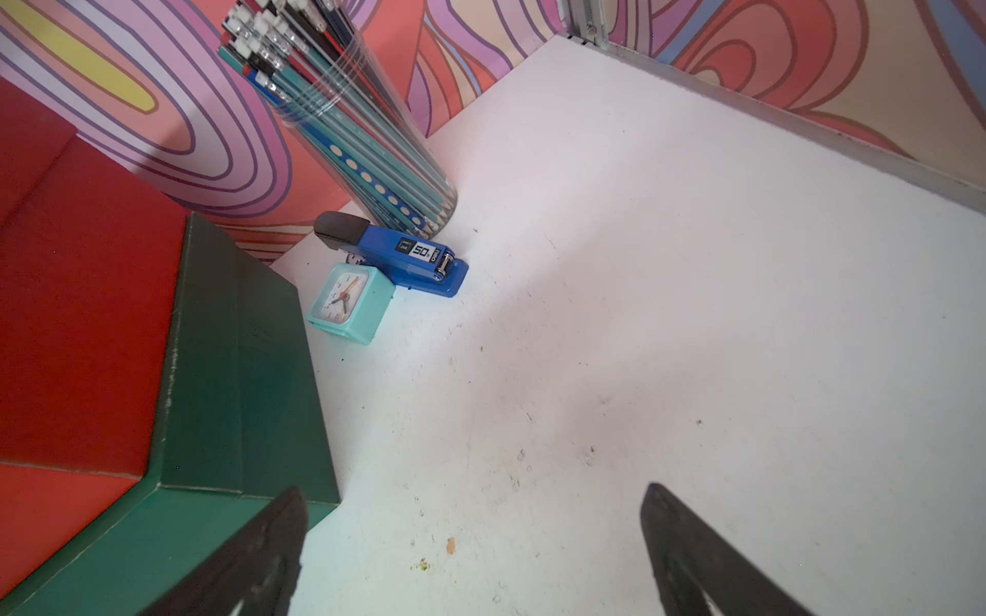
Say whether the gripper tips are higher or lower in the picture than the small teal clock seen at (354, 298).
lower

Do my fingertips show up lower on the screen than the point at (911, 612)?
no

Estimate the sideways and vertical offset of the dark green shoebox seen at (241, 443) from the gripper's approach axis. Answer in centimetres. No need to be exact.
left by 14 centimetres; down by 7 centimetres

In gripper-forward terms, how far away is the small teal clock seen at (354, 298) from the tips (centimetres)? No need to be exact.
21 centimetres

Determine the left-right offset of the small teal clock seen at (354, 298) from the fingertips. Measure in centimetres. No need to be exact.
left by 11 centimetres

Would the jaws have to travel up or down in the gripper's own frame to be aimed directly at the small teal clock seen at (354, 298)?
down

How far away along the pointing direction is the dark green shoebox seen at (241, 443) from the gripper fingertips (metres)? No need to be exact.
0.09 metres

